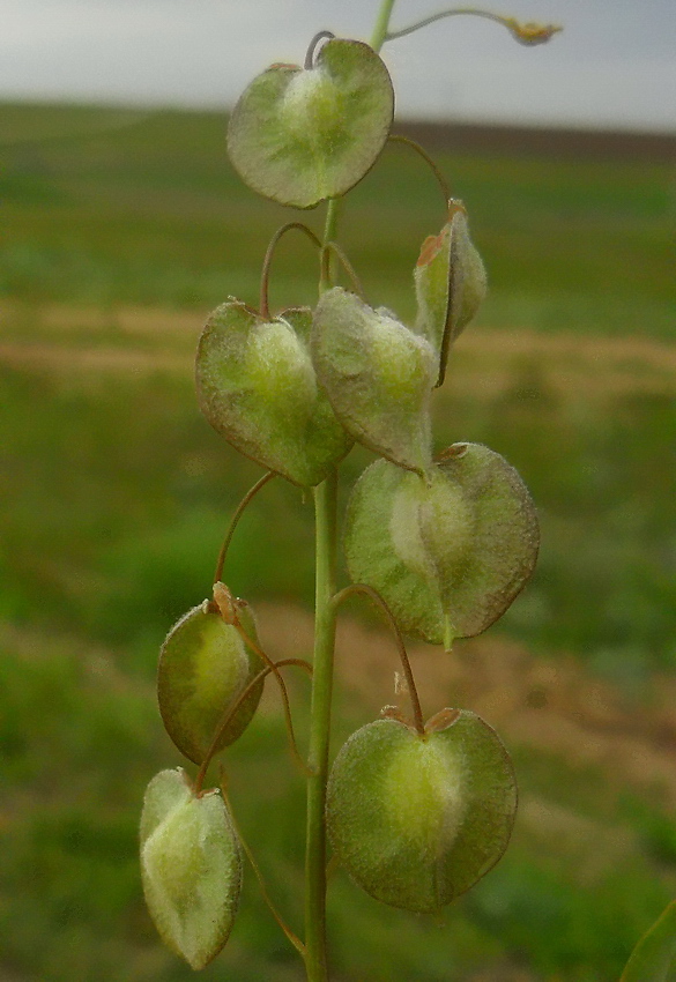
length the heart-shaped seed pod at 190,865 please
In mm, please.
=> 12 millimetres.
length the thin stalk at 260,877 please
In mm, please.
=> 13 millimetres.
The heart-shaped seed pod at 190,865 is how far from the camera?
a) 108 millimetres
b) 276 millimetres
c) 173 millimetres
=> a) 108 millimetres
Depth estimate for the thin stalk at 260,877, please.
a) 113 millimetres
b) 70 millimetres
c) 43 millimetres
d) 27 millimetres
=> a) 113 millimetres
